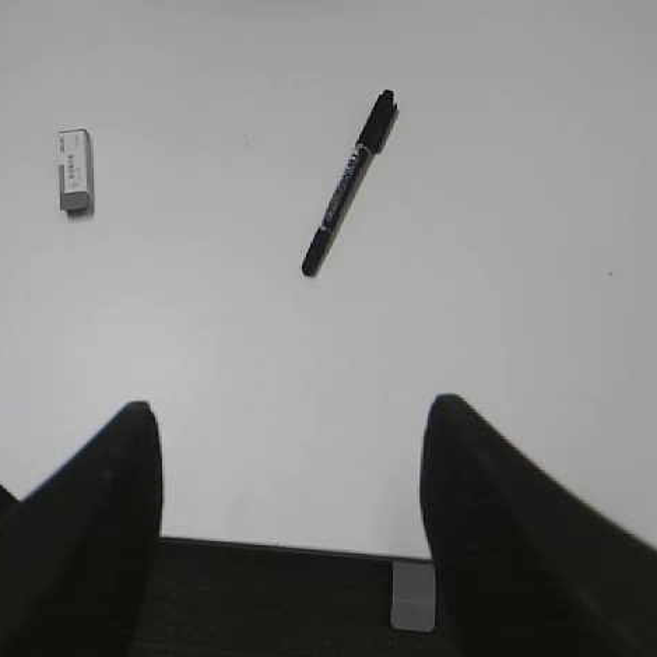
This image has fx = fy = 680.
Question: On which side should I place a label so it sits over the eraser, left or right?
a. right
b. left
Answer: b

Question: Dragging the eraser to the right in the image: away from the centre or toward the centre?
a. toward the centre
b. away from the centre
Answer: a

